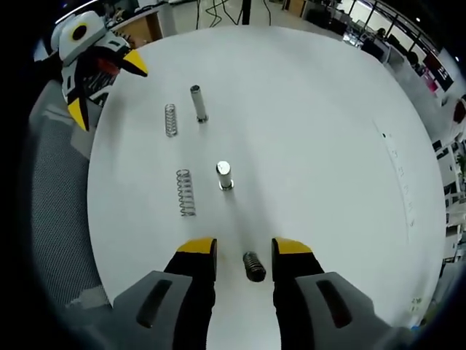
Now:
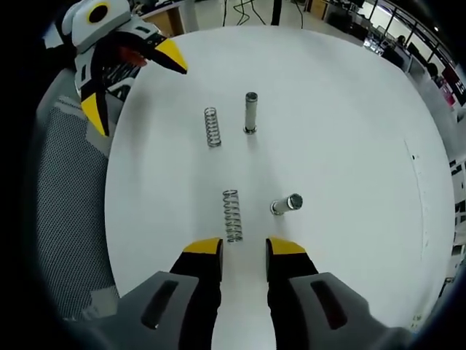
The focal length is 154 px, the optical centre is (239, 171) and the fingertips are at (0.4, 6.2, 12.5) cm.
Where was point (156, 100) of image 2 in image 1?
[131, 102]
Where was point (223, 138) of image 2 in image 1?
[181, 129]
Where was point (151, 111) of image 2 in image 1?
[126, 112]
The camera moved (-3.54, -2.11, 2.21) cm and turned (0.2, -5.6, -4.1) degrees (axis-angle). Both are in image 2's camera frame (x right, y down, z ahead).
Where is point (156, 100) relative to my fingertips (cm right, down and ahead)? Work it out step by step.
Same point in image 1: (131, 102)
Lens distortion: too large to triangulate
Depth by eye ≈ 21.0 cm
Right of the camera ≈ -13.6 cm
Down from the camera ≈ -11.7 cm
Offset = (right, down, depth) - fingertips = (-13.6, -11.7, 21.0) - (0.4, 6.2, 12.5) = (-14.0, -17.9, 8.5) cm
Is that point where the fingertips would close? no
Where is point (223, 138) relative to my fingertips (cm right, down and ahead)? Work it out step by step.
Same point in image 1: (181, 129)
Lens distortion: too large to triangulate
Depth by eye ≈ 18.1 cm
Right of the camera = (x - centre x) · depth / focal length = (223 - 239) · 18.1 / 154 = -1.9 cm
Down from the camera = (y - centre y) · depth / focal length = (138 - 171) · 18.1 / 154 = -3.9 cm
Offset = (right, down, depth) - fingertips = (-1.9, -3.9, 18.1) - (0.4, 6.2, 12.5) = (-2.3, -10.1, 5.6) cm
Is that point where the fingertips would close? no
